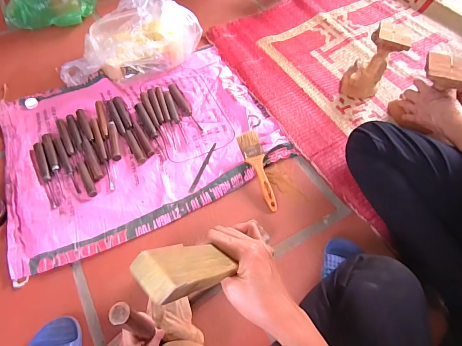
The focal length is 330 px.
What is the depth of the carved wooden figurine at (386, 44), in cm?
81.0
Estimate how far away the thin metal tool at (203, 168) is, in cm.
75.5
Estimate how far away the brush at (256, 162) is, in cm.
71.9
